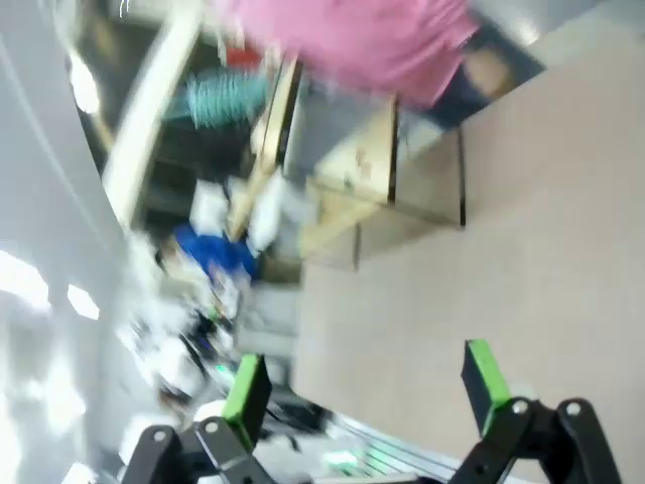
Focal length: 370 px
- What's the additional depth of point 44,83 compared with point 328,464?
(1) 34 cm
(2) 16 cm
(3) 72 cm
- (3) 72 cm
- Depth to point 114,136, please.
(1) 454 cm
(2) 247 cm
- (1) 454 cm
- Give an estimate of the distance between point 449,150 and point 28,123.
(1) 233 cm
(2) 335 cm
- (1) 233 cm
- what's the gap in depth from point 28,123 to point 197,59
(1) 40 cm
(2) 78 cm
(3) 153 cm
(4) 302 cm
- (4) 302 cm
